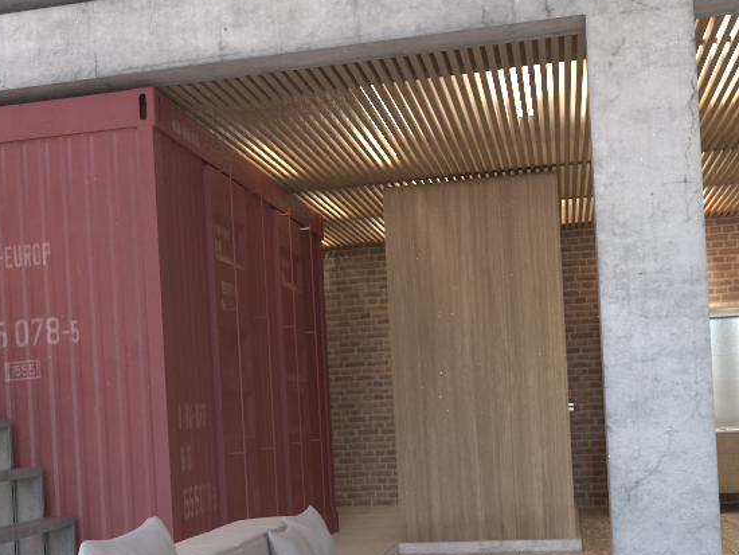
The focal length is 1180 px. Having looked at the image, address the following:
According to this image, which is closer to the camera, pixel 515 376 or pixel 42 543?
pixel 42 543

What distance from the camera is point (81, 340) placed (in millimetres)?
6823

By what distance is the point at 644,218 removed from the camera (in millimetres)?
6253

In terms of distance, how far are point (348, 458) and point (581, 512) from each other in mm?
2854

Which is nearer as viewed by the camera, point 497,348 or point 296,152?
point 296,152

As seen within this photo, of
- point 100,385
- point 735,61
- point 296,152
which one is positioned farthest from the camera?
point 296,152

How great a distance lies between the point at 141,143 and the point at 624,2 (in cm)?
272

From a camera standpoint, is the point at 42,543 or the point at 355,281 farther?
the point at 355,281

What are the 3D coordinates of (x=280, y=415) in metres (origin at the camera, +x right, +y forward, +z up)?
(-0.72, 9.48, -1.12)

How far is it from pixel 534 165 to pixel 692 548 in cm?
484

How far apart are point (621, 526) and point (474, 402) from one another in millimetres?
4093

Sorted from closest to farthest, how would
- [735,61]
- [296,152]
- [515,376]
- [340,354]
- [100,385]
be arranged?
[100,385] < [735,61] < [296,152] < [515,376] < [340,354]

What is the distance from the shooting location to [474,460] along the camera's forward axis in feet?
33.2

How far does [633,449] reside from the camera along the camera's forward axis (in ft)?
20.1

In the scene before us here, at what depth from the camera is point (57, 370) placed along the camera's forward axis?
6.84 metres

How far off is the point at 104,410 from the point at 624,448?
9.60ft

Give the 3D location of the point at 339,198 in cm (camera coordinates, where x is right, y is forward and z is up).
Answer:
(-29, 1116, 73)

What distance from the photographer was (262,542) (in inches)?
178

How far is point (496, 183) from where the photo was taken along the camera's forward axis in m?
10.3

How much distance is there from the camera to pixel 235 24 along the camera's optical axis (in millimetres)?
6730

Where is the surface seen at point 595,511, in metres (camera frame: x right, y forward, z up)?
(2.55, 13.32, -2.64)

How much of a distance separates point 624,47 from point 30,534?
400 cm

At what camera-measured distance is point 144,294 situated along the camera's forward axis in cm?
679
